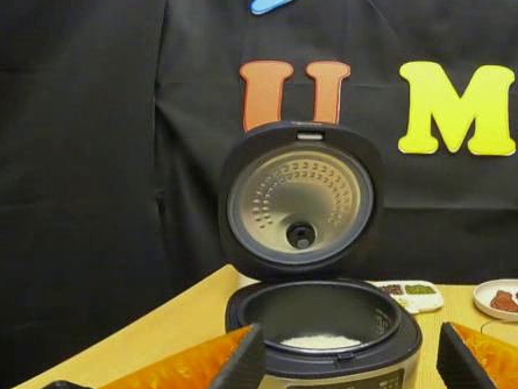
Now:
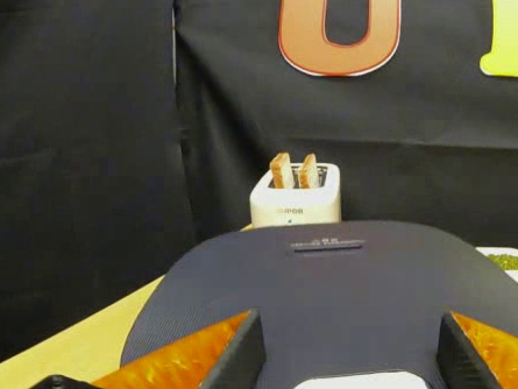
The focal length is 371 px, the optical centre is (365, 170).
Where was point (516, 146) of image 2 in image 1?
[425, 205]
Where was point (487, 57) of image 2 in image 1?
[403, 139]
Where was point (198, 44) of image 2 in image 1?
[175, 119]
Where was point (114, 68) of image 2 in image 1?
[106, 133]
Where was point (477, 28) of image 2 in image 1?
[397, 115]
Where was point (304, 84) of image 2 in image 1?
hidden
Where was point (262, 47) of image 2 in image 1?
[229, 127]
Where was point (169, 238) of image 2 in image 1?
[146, 279]
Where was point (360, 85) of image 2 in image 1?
hidden
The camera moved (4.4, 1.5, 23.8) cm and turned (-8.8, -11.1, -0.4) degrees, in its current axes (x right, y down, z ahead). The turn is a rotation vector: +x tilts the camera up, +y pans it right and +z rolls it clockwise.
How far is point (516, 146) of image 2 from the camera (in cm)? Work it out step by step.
Same point in image 1: (425, 205)
Lens distortion: too large to triangulate
Estimated depth: about 71.1 cm
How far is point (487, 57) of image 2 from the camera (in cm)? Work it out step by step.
Same point in image 1: (403, 139)
Lens distortion: too large to triangulate
Estimated depth: about 68.9 cm
